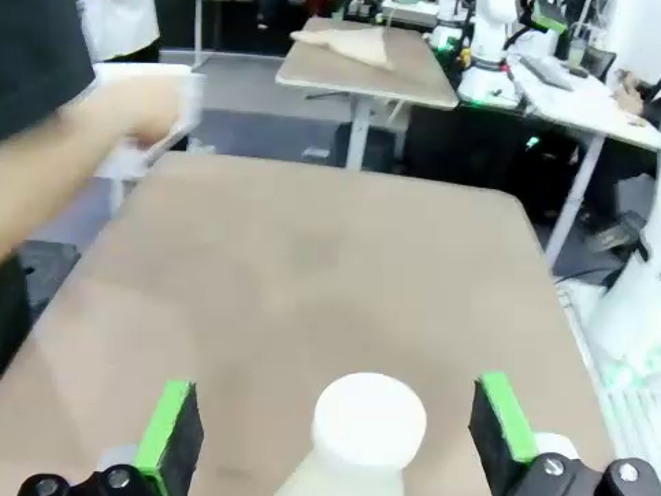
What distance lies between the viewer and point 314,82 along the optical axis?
1.523 meters

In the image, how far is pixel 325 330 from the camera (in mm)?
500

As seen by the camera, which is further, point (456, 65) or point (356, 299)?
point (456, 65)

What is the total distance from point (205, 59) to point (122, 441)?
4.460 metres

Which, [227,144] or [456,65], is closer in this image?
[456,65]

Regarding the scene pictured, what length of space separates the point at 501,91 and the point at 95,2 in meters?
1.662

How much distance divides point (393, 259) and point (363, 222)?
8.6 cm

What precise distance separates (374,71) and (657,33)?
3147 millimetres

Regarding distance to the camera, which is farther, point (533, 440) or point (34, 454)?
point (34, 454)

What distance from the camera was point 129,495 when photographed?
3.48 inches

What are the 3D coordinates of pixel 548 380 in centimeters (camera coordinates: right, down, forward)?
(22.5, 13.7, 46.9)

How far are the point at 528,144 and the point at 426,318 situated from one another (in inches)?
87.10

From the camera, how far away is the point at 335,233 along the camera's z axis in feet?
2.109

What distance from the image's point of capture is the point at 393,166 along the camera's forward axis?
2.057 metres

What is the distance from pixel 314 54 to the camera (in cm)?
179.4

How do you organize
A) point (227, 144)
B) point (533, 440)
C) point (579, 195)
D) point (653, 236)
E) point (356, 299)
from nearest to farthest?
point (533, 440)
point (356, 299)
point (653, 236)
point (579, 195)
point (227, 144)

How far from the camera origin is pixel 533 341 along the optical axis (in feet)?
1.686

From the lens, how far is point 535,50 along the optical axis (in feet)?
8.440

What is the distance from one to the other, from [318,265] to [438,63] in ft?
5.328

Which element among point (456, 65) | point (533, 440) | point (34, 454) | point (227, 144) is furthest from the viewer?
point (227, 144)

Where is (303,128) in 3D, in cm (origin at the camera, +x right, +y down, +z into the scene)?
(-18.0, -78.2, 317.8)

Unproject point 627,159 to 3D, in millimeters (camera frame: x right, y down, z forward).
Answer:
(1431, -428, 2075)

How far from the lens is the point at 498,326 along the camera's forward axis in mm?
531
